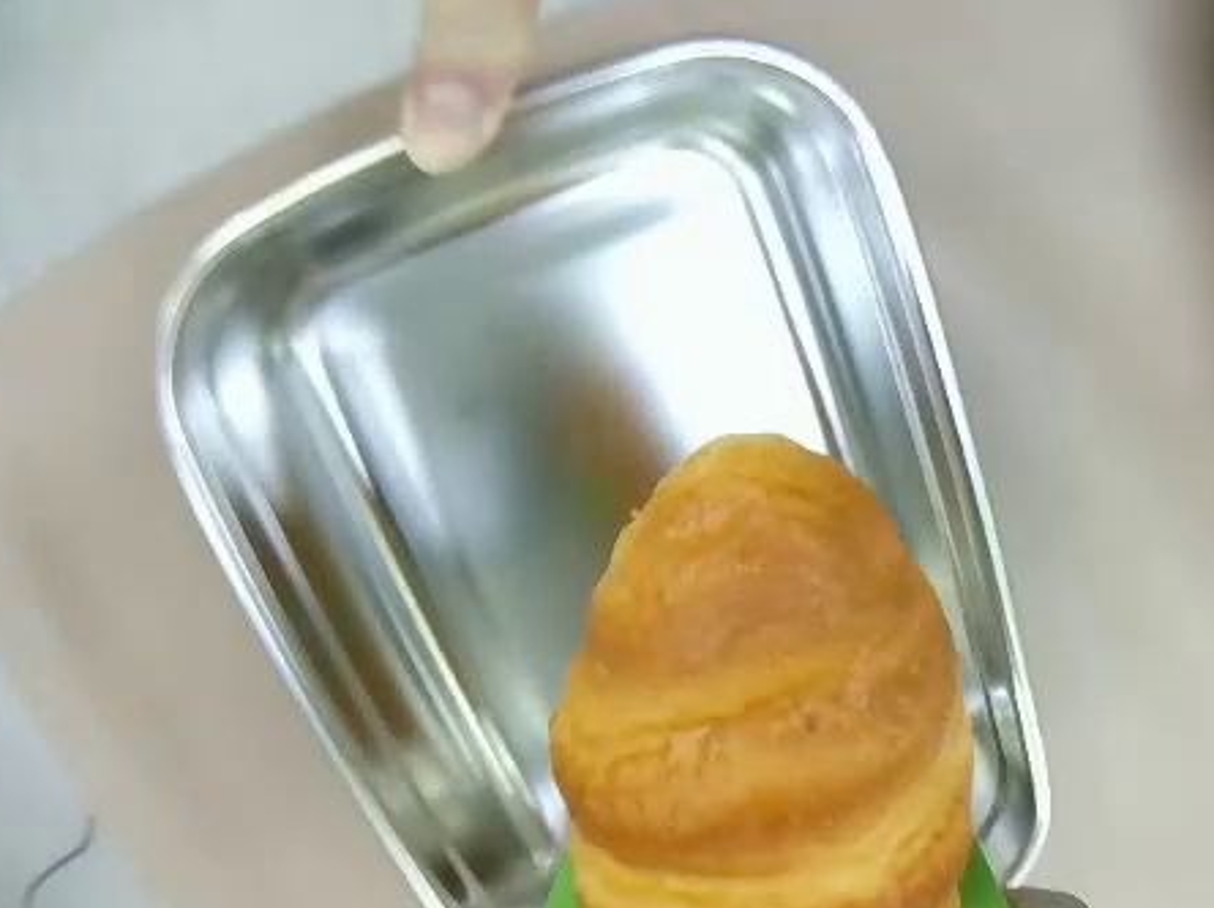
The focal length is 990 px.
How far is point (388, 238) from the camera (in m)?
0.19
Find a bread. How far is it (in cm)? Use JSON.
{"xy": [762, 783], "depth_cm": 9.7}
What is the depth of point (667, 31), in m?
0.18
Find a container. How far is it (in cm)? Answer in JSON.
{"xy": [350, 320], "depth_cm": 19.4}
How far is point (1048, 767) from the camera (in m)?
0.26
